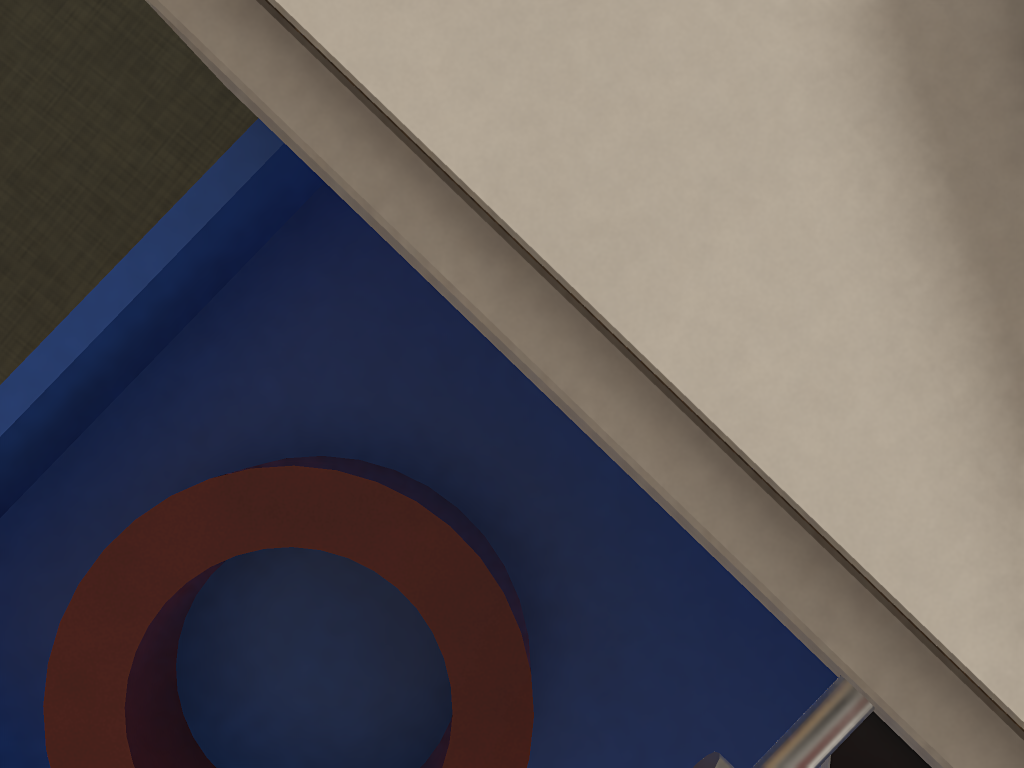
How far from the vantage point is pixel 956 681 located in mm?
198

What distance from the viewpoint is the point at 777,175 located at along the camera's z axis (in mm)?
188

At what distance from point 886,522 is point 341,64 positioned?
3.89 inches

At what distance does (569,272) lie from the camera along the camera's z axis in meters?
0.19

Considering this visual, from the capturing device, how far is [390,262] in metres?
0.36

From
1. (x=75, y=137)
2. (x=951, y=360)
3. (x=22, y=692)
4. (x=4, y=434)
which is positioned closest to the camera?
(x=951, y=360)

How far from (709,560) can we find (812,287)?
7.28 inches

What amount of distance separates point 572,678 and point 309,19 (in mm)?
221

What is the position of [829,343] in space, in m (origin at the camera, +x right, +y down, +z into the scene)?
(0.044, -0.006, 0.188)

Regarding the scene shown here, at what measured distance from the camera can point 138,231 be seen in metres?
0.64

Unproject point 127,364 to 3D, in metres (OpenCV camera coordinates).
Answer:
(-0.098, -0.005, 0.344)

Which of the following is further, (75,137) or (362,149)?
(75,137)

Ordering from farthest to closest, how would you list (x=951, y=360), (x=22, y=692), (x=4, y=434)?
(x=22, y=692), (x=4, y=434), (x=951, y=360)

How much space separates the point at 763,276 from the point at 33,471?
0.759 feet

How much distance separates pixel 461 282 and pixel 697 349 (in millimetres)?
36

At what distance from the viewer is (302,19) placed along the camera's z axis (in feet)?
0.62

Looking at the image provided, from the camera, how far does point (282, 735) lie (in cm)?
36.2

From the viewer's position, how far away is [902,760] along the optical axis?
0.35 meters

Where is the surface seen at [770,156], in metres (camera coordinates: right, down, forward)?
(0.036, -0.032, 0.188)

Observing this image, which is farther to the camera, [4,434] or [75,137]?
[75,137]

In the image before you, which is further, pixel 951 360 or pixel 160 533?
pixel 160 533

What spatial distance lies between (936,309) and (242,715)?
0.784 ft

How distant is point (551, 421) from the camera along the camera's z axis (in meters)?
0.36
